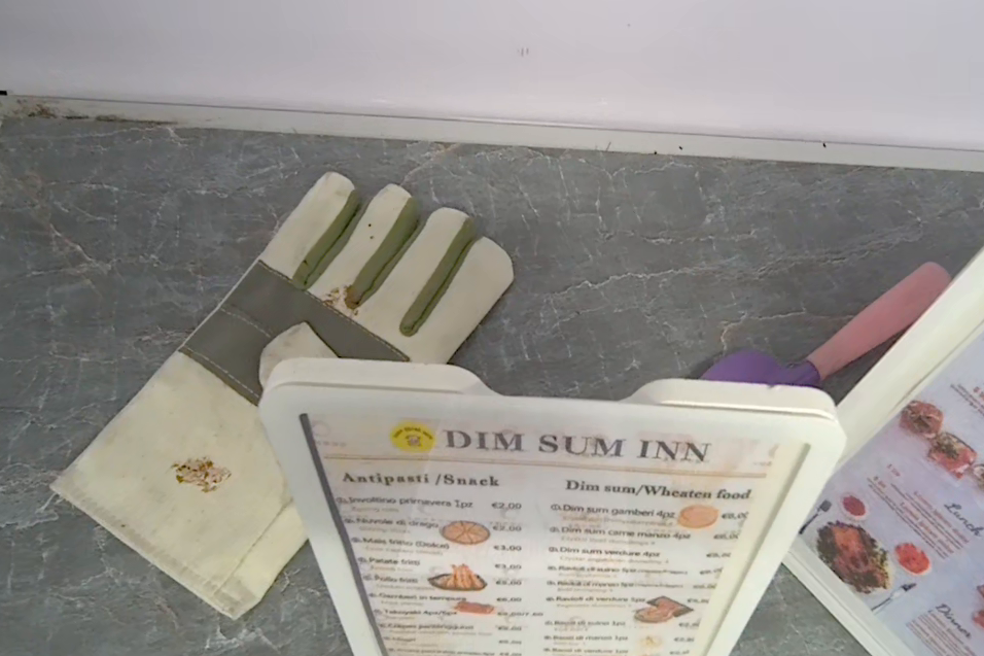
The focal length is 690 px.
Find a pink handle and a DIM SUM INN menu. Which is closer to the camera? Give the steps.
Pink handle: at (894, 302), depth ≈ 44.1 cm
DIM SUM INN menu: at (537, 538), depth ≈ 24.2 cm
Depths: 24.2 < 44.1
Answer: DIM SUM INN menu
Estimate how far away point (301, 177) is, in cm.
47.4
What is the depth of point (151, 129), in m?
0.481
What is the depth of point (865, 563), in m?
0.348
